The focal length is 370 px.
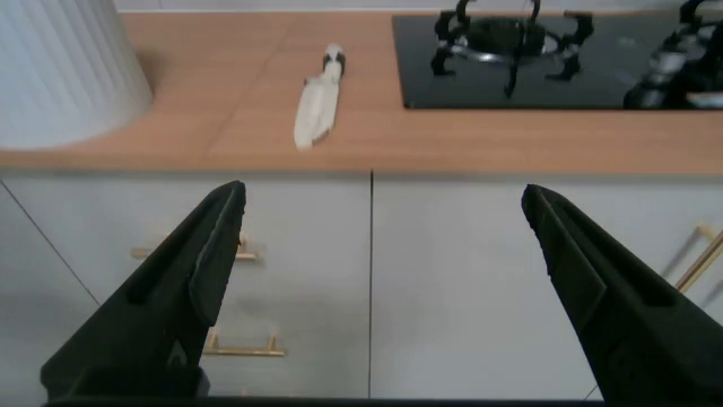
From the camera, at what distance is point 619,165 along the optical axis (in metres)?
0.344

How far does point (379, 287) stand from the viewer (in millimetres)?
524

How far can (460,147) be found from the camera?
35.3 centimetres

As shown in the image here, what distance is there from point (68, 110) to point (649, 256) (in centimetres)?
67.7

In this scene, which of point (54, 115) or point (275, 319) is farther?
point (275, 319)

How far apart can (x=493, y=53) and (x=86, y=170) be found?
503mm

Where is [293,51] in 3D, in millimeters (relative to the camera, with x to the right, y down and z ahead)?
(-96, -224, 536)

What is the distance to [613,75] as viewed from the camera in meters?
0.458

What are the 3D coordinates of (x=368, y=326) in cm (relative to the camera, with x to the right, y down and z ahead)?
(1.7, 20.0, 60.5)

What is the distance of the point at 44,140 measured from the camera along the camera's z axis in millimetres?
349

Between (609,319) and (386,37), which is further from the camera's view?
(386,37)

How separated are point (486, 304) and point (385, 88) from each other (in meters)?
0.355

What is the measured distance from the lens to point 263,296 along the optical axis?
21.36 inches

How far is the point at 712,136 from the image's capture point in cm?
36.9

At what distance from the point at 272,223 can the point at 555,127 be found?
326 millimetres

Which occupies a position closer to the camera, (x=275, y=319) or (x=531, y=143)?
(x=531, y=143)

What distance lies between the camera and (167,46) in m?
0.569
